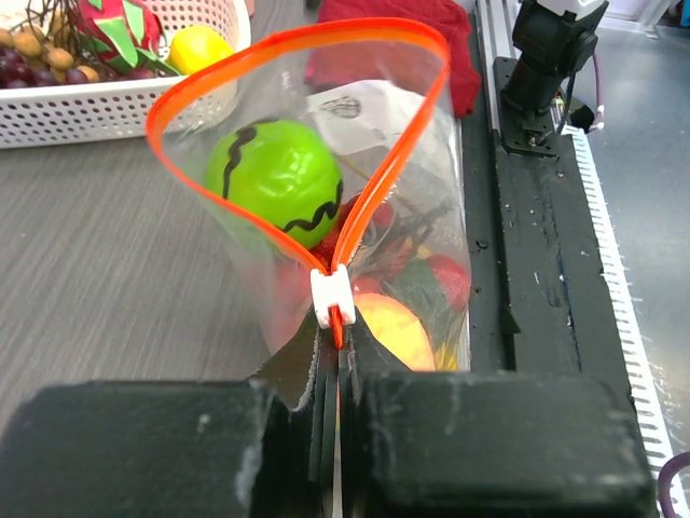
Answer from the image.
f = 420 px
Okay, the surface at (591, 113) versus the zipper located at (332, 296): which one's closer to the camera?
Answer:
zipper located at (332, 296)
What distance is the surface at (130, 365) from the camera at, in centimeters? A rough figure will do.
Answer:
35
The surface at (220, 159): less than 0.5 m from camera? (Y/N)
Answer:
Y
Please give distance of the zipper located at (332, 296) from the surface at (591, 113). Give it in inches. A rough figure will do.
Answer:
25
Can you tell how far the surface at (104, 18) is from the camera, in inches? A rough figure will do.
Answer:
18
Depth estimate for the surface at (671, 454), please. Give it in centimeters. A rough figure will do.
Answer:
35
